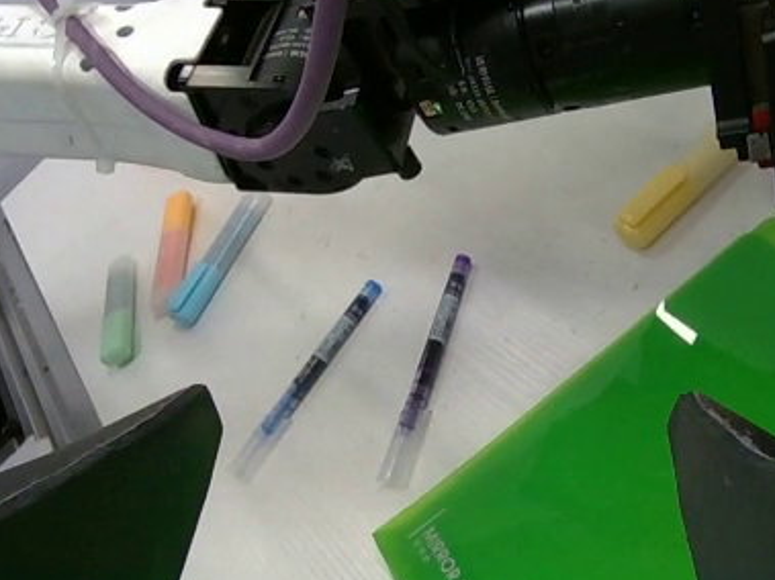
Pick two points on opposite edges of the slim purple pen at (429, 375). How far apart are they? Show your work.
True size: about 13.9 cm
Opposite edges: (390, 487), (471, 260)
Size in the image = sqrt((471 - 390)^2 + (487 - 260)^2) = 241 px
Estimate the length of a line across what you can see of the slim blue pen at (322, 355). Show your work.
True size: about 14.0 cm
Opposite edges: (239, 474), (374, 282)
Size in the image = sqrt((374 - 239)^2 + (474 - 282)^2) = 235 px
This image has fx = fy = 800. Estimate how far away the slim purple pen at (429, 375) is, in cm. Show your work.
Distance from the camera = focal length * true size / size in the image = 800 * 13.9 / 241 = 46.1 cm
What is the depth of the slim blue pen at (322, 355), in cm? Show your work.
Distance from the camera = focal length * true size / size in the image = 800 * 14.0 / 235 = 47.7 cm
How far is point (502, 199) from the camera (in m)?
0.490
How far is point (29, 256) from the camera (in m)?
0.778
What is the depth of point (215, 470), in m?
0.481
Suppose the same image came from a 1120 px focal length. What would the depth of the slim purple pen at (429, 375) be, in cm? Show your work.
Distance from the camera = focal length * true size / size in the image = 1120 * 13.9 / 241 = 64.6 cm
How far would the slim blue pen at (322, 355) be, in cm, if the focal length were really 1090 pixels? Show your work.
Distance from the camera = focal length * true size / size in the image = 1090 * 14.0 / 235 = 64.9 cm
